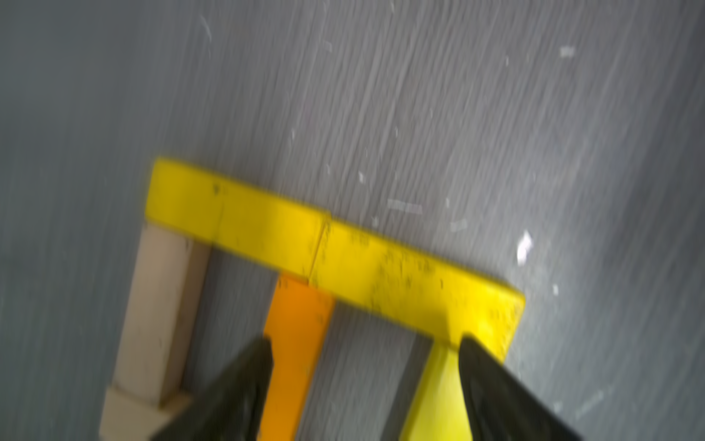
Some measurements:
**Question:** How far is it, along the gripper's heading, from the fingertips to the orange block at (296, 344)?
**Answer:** 0.014 metres

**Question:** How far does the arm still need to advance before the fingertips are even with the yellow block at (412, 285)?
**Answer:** 0.019 metres

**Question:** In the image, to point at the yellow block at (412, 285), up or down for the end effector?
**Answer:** Up

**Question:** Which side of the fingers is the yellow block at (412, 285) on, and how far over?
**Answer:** 0.023 metres to the right

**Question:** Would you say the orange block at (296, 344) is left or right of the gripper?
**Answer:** Left

